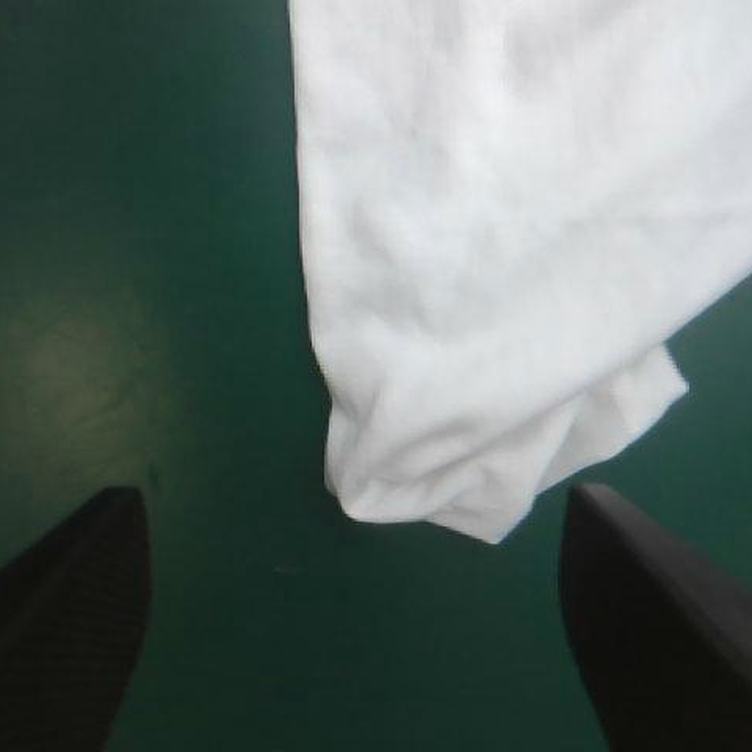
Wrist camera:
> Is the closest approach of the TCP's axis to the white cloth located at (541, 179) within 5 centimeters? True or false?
False.
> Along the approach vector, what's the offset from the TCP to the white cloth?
Approx. 11.1 centimeters.
